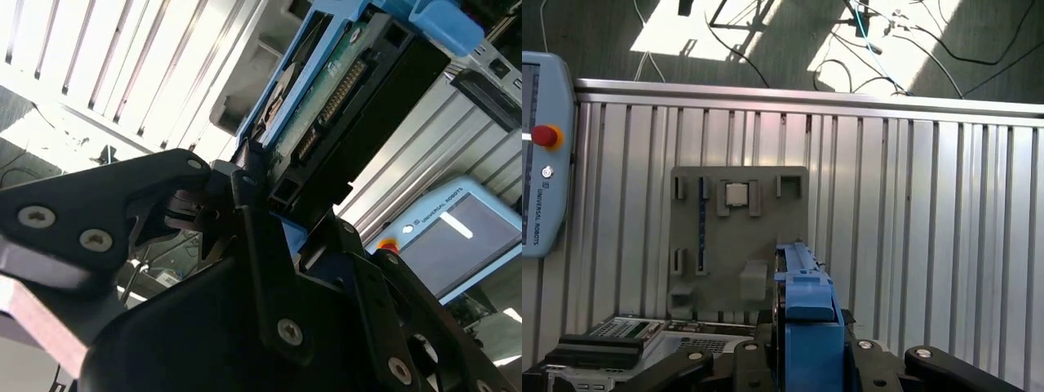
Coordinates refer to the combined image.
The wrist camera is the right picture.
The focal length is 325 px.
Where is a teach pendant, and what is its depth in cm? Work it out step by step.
Pixel: (542, 156)
Endpoints: (548, 54), (548, 253)
Apparent span = 253 − 54 = 199 px
Physical span ≈ 28.8 cm
Depth = focal length × physical span / apparent span = 325 × 28.8 / 199 = 47.0 cm
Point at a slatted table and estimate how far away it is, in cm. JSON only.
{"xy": [913, 204], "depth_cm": 50.4}
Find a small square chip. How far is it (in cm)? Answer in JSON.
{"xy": [737, 193], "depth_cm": 48.0}
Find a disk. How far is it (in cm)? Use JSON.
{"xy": [808, 307], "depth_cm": 12.0}
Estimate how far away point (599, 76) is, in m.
1.35
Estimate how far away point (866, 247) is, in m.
0.50
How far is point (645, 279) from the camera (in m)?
0.49
